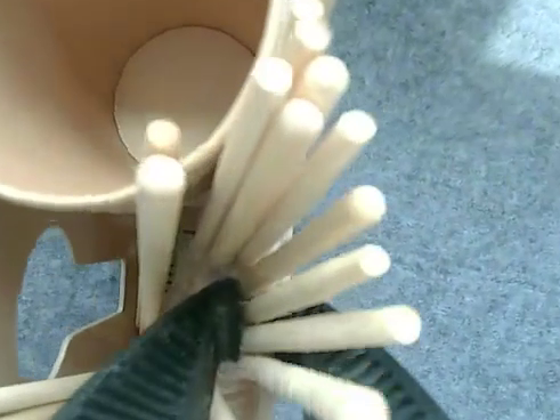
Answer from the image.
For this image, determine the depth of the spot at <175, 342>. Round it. 10 cm
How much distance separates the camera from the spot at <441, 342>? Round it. 29 cm
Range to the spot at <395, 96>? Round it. 29 cm
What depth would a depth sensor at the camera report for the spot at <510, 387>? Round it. 30 cm
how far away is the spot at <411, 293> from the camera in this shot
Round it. 29 cm
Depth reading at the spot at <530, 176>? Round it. 30 cm
